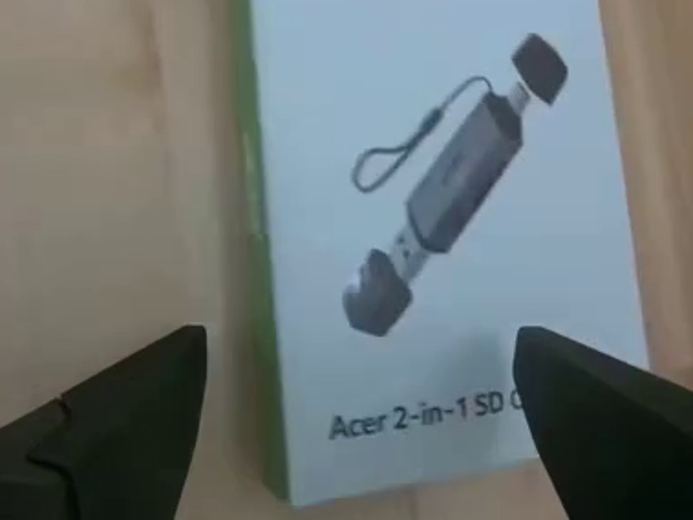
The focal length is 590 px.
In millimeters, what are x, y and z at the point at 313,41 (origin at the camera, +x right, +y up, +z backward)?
(-6, 42, -112)

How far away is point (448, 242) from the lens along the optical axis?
0.384 feet

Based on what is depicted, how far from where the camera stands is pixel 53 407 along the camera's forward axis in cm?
7.0

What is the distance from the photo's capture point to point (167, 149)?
116 mm

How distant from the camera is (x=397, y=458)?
0.109 meters

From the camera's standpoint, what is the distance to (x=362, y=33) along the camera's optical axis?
0.379ft

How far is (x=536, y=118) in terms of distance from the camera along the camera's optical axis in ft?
0.421

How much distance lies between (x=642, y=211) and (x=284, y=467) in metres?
0.118

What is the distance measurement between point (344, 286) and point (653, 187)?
10.4cm

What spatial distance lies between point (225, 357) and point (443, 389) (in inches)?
1.67

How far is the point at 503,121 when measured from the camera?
0.410ft

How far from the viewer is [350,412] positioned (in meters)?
0.106

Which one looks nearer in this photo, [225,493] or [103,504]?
[103,504]

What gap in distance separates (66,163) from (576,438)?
100 millimetres

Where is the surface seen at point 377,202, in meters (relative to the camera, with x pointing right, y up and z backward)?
(0.006, 0.011, -0.112)

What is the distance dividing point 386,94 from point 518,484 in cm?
9.2

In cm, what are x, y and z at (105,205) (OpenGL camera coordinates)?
(-4.6, 1.0, -11.1)

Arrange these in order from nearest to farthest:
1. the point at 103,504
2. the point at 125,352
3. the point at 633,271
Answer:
1. the point at 103,504
2. the point at 125,352
3. the point at 633,271

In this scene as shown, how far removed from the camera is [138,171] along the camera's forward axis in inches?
4.48

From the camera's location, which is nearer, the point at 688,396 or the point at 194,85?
the point at 688,396

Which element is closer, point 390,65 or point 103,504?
point 103,504

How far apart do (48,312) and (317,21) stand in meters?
0.074

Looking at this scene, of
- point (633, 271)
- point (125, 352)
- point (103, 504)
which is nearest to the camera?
point (103, 504)
